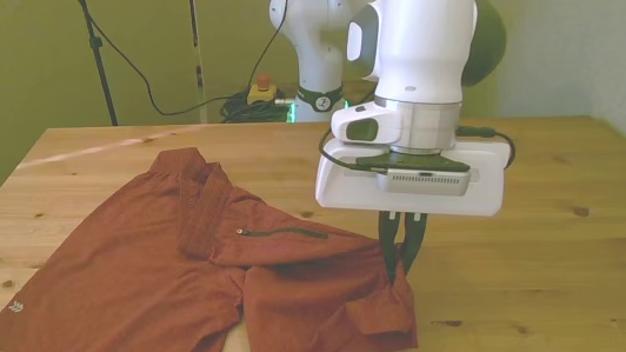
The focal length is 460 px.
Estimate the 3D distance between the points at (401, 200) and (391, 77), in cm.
13.5
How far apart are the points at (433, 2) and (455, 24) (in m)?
0.029
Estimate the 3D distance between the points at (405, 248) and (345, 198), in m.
0.094
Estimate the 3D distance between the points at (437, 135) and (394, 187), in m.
0.075
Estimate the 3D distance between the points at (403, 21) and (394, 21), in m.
0.010
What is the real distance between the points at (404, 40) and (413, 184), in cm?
15.3
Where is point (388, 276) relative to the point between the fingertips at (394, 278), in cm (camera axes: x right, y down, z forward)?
-1.1, -0.6, -1.2
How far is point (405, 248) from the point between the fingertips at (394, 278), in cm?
4.7
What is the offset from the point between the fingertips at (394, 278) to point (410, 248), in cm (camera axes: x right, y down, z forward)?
1.0, -4.0, -2.5
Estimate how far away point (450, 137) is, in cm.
45.9
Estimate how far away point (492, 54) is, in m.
0.515
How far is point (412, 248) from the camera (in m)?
0.522
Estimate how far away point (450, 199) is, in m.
0.493
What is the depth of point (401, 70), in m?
0.448
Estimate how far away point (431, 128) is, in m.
0.449
